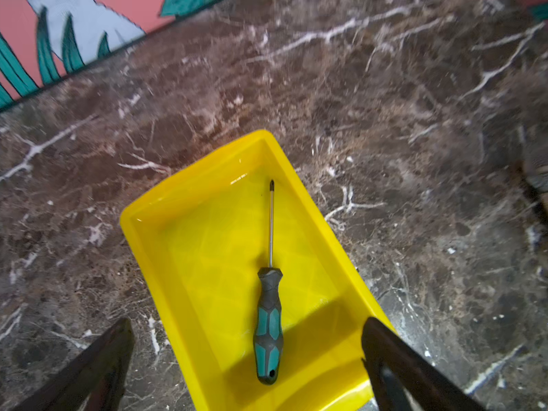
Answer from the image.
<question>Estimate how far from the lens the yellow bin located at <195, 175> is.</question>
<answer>The yellow bin located at <195, 175> sits about 23.2 cm away.</answer>
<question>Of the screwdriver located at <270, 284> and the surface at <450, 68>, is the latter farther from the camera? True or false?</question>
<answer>True.</answer>
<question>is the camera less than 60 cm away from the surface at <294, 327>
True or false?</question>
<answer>True.</answer>
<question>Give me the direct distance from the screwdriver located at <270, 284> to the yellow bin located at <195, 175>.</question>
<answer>About 13.9 cm.</answer>
